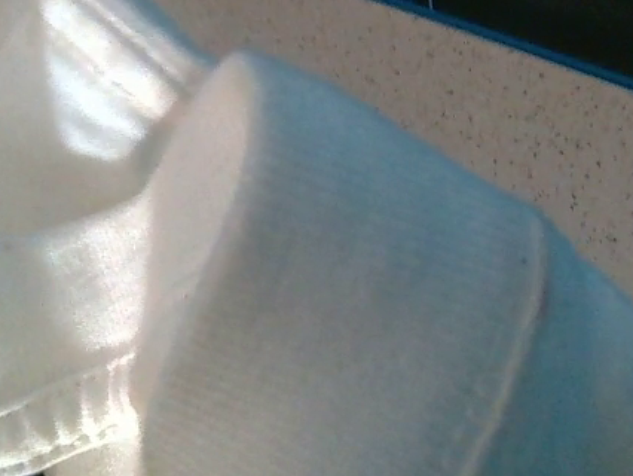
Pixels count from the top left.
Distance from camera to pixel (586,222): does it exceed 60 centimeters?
no

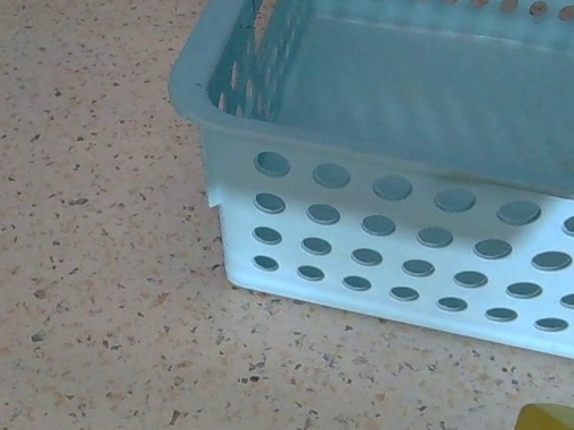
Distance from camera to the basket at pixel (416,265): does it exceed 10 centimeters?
yes

